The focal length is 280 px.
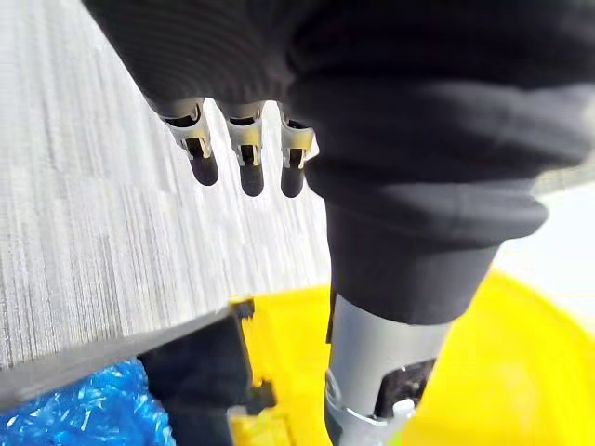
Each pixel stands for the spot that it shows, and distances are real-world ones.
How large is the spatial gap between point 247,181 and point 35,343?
47.5 centimetres

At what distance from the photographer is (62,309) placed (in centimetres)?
45.8

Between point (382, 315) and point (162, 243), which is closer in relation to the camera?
point (382, 315)

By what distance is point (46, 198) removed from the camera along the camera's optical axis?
469 millimetres

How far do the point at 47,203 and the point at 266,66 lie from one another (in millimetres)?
583

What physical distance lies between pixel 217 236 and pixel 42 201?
1.148 ft

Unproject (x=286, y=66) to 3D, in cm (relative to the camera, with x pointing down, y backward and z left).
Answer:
(-3.4, -5.8, 0.3)

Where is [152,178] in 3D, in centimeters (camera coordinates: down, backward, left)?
(-11.8, -62.7, 33.5)

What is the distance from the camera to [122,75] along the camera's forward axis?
0.615 meters

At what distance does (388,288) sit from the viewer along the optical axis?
7.1cm

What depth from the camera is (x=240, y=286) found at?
0.772 meters

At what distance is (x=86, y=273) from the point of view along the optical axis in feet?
1.617

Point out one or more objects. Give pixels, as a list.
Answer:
- lid (482, 371)

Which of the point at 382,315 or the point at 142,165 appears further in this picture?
the point at 142,165

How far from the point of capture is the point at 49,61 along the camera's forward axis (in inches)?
20.08

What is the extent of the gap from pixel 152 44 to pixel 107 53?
0.744 m

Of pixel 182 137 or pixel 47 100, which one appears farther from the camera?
pixel 47 100

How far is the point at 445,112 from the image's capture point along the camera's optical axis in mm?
45
